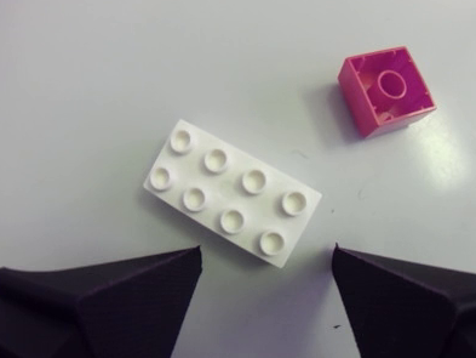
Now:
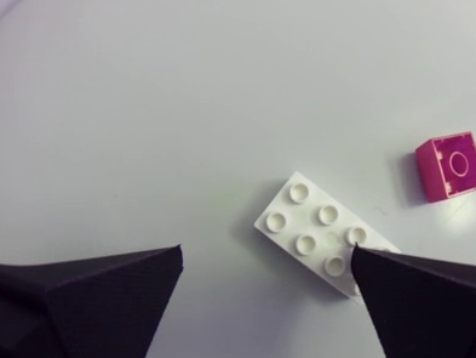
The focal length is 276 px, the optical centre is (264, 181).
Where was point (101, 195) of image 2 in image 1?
[30, 183]
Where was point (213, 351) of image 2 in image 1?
hidden
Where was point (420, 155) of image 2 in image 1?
[342, 80]
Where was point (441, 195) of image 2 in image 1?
[372, 124]
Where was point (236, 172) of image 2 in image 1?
[136, 135]
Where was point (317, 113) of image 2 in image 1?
[217, 58]
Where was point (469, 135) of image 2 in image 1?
[403, 50]
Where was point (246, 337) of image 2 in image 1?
hidden
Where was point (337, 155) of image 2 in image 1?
[240, 98]
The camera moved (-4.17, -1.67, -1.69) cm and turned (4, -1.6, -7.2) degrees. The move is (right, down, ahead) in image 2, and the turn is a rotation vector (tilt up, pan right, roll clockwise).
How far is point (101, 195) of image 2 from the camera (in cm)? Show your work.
In image 1: (30, 183)
Lens distortion: too large to triangulate
Depth ≈ 14.6 cm
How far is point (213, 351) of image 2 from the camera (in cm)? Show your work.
In image 1: hidden, so can't triangulate
Depth ≈ 12.7 cm
